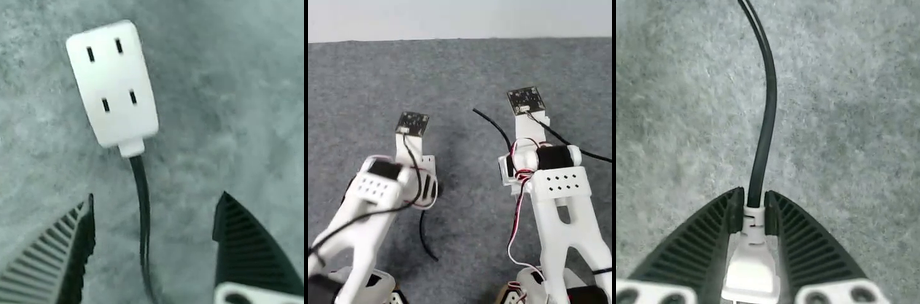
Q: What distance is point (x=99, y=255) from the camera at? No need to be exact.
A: Approx. 15 cm.
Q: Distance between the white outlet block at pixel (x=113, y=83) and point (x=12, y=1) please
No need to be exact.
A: Approx. 5 cm.
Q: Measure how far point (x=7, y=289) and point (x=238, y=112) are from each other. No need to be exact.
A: Approx. 11 cm.
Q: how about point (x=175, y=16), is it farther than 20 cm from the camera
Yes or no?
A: No.
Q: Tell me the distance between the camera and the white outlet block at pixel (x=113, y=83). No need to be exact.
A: Approx. 12 cm.
